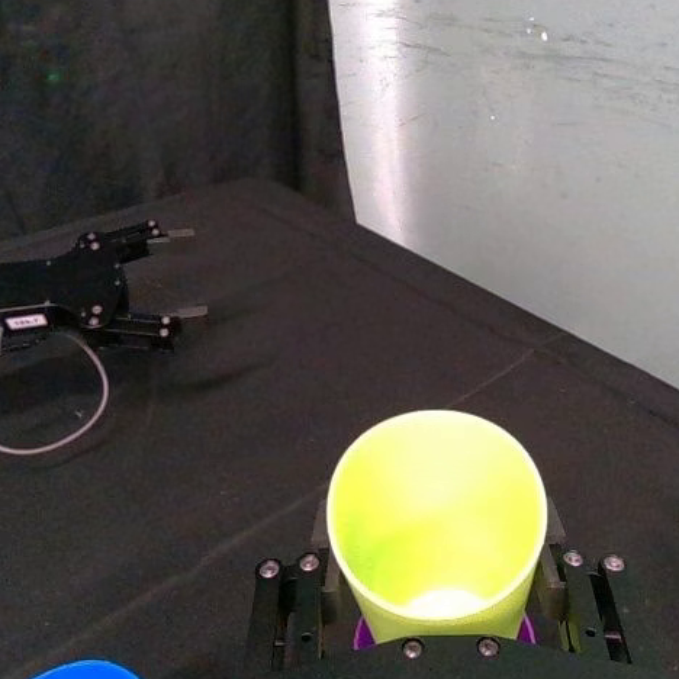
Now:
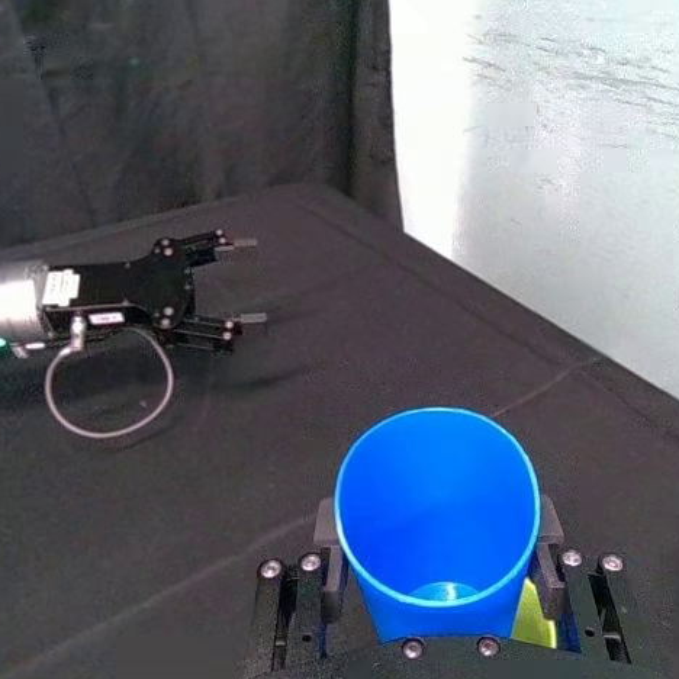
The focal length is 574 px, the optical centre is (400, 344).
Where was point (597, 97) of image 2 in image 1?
[542, 76]
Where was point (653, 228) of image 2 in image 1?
[607, 205]
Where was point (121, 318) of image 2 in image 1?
[43, 320]
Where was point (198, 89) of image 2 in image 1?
[128, 82]
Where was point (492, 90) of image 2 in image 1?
[437, 76]
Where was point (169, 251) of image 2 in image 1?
[95, 246]
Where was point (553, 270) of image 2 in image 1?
[510, 255]
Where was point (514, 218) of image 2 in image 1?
[467, 205]
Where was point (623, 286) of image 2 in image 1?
[580, 266]
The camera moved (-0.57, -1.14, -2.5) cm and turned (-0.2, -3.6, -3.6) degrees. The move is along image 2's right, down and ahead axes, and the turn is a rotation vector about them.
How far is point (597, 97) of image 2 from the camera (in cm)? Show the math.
Match in image 1: (542, 76)
Lens distortion: small
With the camera's turn undone = (542, 76) rotated by (0.2, 3.6, 3.6) degrees = (598, 79)
Disparity in y = 79 - 97 = -18 px
Pixels from centre = 79 - 344 = -265 px
Depth = (focal length × move down - pixels from centre × move ahead) / disparity = (574 × (-1.14) - (-265) × (-2.5)) / (-18) = (-654.36 - 662.5) / (-18) = -1316.86 / (-18) = 73.2 cm
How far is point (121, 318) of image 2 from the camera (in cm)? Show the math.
Match in image 1: (43, 320)
Lens distortion: small
With the camera's turn undone = (43, 320) rotated by (0.2, 3.6, 3.6) degrees = (93, 298)
Disparity in x = 93 - 121 = -28 px
Pixels from centre = 93 - 400 = -307 px
Depth = (focal length × move right - pixels from centre × move ahead) / disparity = (574 × (-0.57) - (-307) × (-2.5)) / (-28) = (-327.18 - 767.5) / (-28) = -1094.68 / (-28) = 39.1 cm
